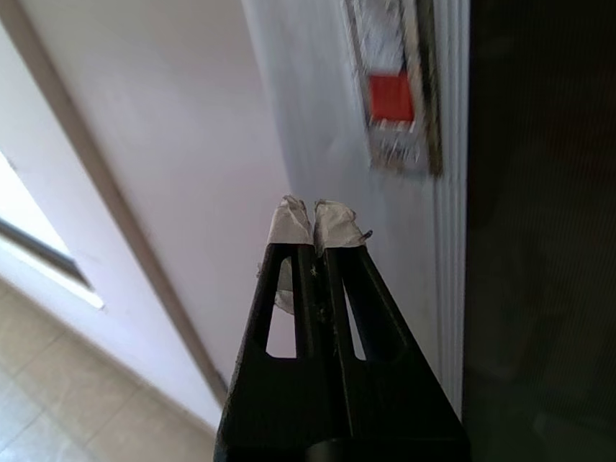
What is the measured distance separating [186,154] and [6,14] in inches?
13.87

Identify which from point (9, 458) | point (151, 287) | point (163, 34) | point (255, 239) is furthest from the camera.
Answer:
point (9, 458)

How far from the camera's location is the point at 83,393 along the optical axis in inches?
70.60

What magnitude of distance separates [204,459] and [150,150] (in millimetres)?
1237

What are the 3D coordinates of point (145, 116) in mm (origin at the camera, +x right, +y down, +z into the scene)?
(-222, -156, 610)

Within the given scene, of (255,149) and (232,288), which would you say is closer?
(255,149)

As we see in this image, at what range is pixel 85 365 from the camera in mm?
1885

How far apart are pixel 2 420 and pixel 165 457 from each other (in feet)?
2.48

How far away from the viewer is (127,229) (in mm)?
885

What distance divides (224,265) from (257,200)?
8.40 inches

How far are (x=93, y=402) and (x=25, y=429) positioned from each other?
0.28 m

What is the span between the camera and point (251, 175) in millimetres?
551

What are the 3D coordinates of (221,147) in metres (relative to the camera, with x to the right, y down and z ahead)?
(-0.107, -0.101, 0.554)

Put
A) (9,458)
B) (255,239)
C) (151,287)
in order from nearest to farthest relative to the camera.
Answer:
(255,239)
(151,287)
(9,458)

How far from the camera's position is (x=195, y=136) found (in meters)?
0.57

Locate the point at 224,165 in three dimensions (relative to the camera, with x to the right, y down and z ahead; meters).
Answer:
(-0.107, -0.082, 0.573)

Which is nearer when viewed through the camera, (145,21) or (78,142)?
(145,21)

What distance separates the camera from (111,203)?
84.4 centimetres

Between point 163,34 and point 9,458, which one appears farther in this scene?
point 9,458

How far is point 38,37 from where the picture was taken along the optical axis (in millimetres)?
660

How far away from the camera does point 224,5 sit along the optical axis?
41.4 cm

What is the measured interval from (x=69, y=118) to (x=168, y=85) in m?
0.31

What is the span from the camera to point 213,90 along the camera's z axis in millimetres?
495
